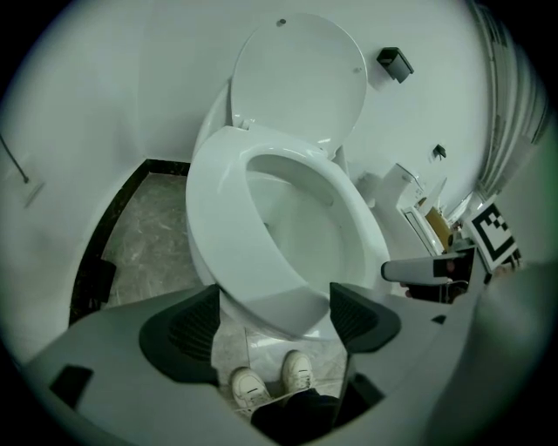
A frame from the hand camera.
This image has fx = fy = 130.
Q1. Give me the depth of the surface at (x=182, y=131). Give it in millimetres.
A1. 497 mm or so.

Q2. Range to the surface at (x=210, y=142)? Give it in millimetres.
A2. The camera is 149 mm from the surface at (x=210, y=142).

Q3. Which one is more distant from the lens: the surface at (x=391, y=246) or the surface at (x=335, y=172)?
A3. The surface at (x=391, y=246) is the farther one.

Q4. Does the camera see the surface at (x=303, y=112) at a greater distance than the surface at (x=178, y=183)?
A4. No

Q5. Length of the straight line joining the surface at (x=178, y=183) and the surface at (x=268, y=177)? Give it in millimetres.
A5. Approximately 615 mm.

Q6. Along the viewing direction, how far away is the surface at (x=268, y=177)? Give it in millimetres.
A6. 352 mm.

